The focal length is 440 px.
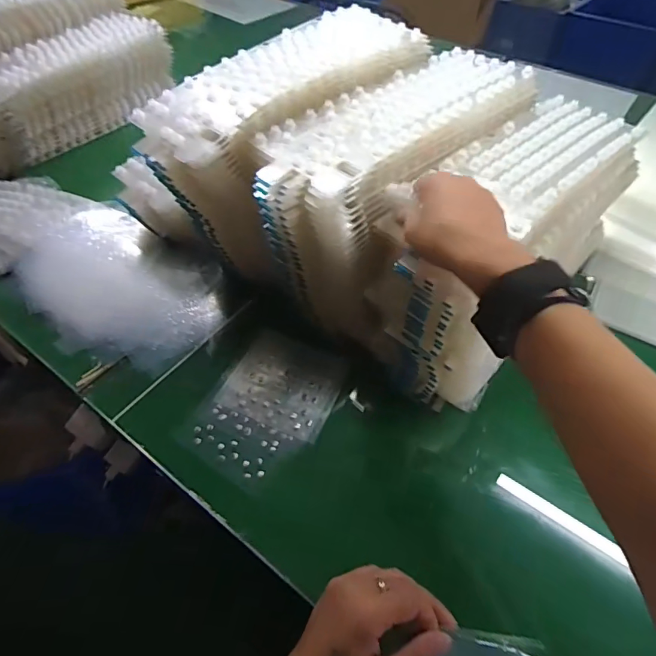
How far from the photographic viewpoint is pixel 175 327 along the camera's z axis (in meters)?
0.532

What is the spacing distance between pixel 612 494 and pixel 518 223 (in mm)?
250

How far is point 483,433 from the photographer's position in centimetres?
57.1

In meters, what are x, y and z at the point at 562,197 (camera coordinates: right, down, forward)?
(0.225, -0.125, 0.418)

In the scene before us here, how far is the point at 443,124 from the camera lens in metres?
0.452

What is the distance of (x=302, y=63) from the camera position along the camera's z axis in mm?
476

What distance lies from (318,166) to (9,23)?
0.803m

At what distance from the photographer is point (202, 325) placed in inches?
21.21

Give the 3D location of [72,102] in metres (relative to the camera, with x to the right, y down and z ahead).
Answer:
(-0.464, -0.409, 0.793)

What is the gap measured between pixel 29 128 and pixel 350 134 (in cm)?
63.7

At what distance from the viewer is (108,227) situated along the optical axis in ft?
2.068

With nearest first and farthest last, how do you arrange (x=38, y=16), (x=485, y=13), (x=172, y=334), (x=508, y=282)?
(x=508, y=282) < (x=172, y=334) < (x=38, y=16) < (x=485, y=13)

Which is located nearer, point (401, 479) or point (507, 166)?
point (507, 166)

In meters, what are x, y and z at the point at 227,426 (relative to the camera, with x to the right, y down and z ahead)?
(-0.104, 0.102, 0.451)

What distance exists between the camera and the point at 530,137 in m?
0.482

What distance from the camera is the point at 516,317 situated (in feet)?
0.859

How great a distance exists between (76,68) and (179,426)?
70.4 cm

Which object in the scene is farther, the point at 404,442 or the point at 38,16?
the point at 38,16

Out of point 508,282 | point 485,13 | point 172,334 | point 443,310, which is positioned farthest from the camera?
point 485,13

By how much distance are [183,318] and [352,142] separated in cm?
28.9

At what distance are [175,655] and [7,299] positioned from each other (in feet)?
1.756

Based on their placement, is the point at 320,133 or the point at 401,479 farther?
the point at 401,479

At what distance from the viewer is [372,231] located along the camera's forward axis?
427mm
